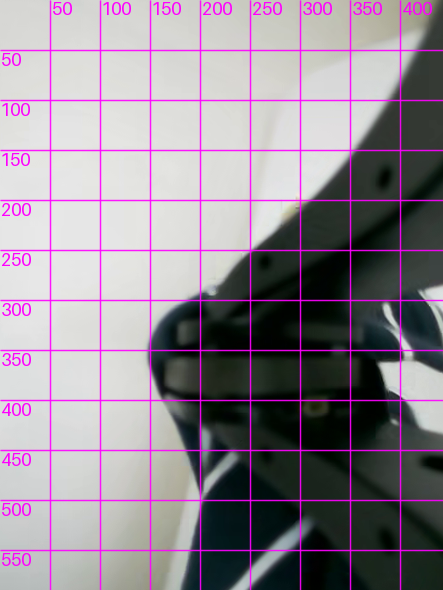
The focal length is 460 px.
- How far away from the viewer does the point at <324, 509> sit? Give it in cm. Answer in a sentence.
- In this image, the depth of the point at <324, 509> is roughly 6.6 cm.
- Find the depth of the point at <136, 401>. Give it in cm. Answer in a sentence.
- Measured from the camera, the point at <136, 401> is 53.8 cm away.
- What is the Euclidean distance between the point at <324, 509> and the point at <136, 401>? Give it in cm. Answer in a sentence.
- The distance from the point at <324, 509> to the point at <136, 401> is 49.6 cm.
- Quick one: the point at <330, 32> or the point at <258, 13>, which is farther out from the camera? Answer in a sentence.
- In terms of distance to the camera, between the point at <258, 13> and the point at <330, 32> the larger belongs to the point at <330, 32>.
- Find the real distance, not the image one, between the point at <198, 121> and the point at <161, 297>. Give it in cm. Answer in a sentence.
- The actual distance between the point at <198, 121> and the point at <161, 297> is close to 23.9 cm.
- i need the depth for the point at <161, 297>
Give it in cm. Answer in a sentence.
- The camera is separated from the point at <161, 297> by 57.0 cm.
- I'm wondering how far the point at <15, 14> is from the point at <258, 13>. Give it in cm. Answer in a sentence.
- The vector from the point at <258, 13> to the point at <15, 14> has a length of 37.4 cm.
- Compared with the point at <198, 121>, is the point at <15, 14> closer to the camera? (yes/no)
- yes
